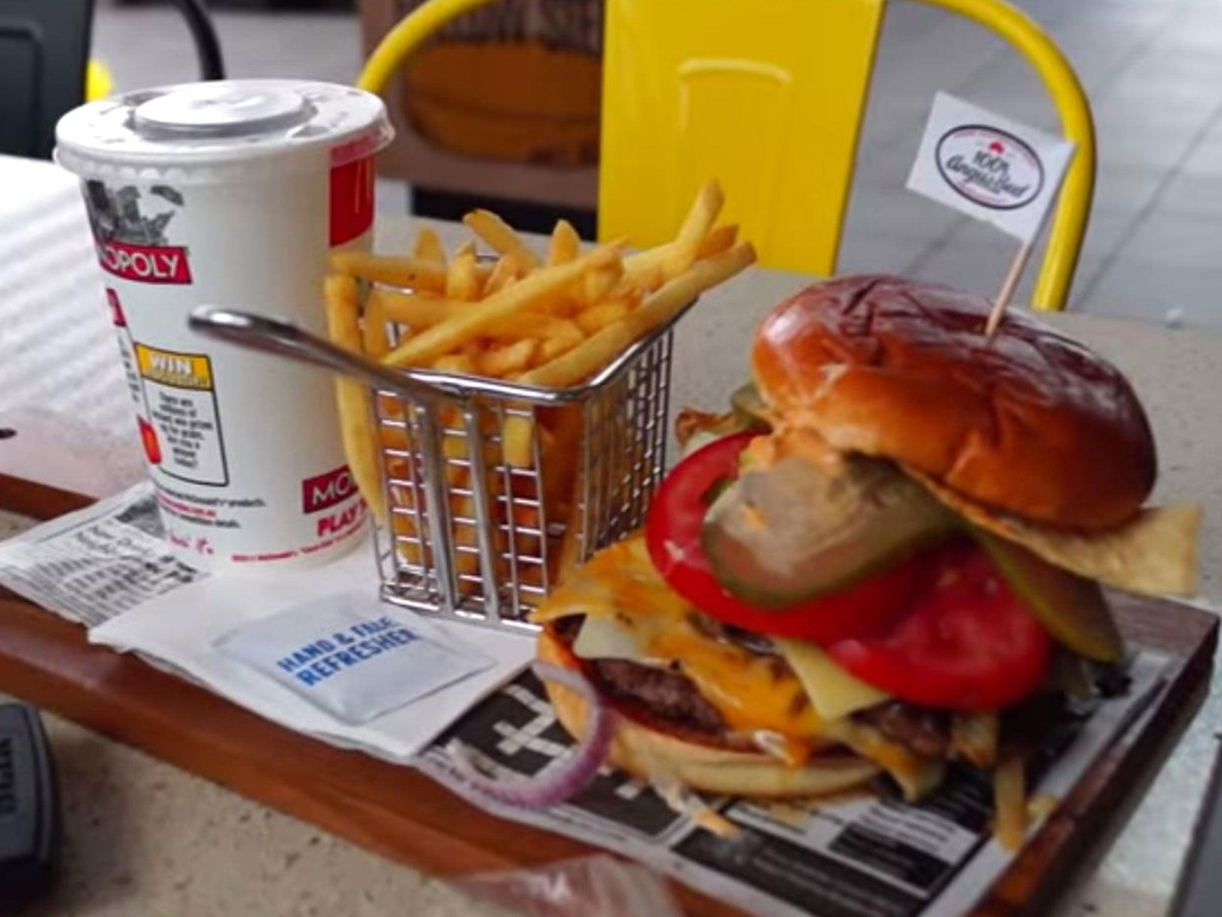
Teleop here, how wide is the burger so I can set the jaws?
Roughly 119 millimeters.

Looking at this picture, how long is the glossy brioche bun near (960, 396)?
That's around 100 millimeters.

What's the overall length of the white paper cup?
It's about 130 millimeters long.

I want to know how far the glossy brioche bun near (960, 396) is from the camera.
That's 578 millimeters.

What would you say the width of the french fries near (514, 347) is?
Best guess: 125 millimeters.

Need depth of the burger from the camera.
576 millimeters from the camera.

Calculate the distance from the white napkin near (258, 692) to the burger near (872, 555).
About 167 millimeters, straight-line.

